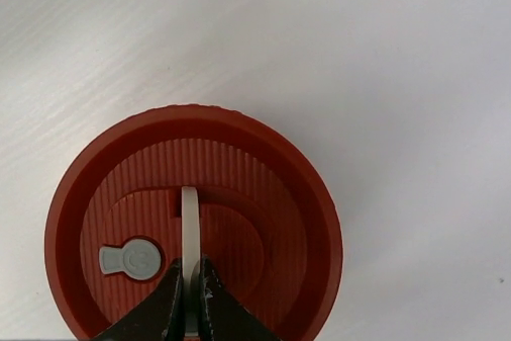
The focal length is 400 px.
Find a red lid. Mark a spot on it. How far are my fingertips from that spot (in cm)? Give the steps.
Where the fingertips would meet: at (191, 264), depth ≈ 14.9 cm
Red lid: at (270, 233), depth ≈ 14.9 cm
Ahead = object depth - fingertip depth = 14.9 - 14.9 = 0.0 cm
Right of the fingertips ≈ 2.9 cm
Down from the fingertips ≈ -1.2 cm
Total distance = √(ahead² + right² + down²) = √(0.0² + 2.9² + (-1.2)²) = 3.1 cm
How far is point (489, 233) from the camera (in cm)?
20.0
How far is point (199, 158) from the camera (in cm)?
14.6
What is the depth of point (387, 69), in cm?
19.0
